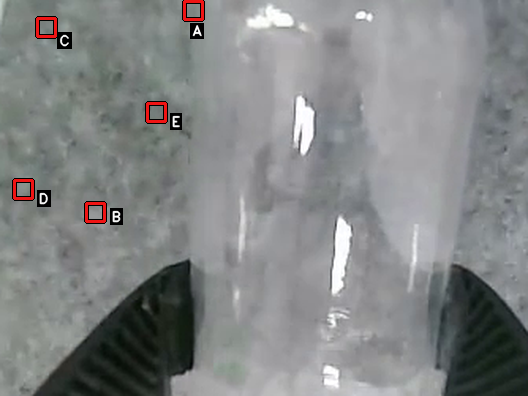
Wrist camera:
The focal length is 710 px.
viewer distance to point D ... 14.2 centimetres.
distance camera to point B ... 14.5 centimetres.
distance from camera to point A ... 13.1 centimetres.
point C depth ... 13.1 centimetres.
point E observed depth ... 13.8 centimetres.
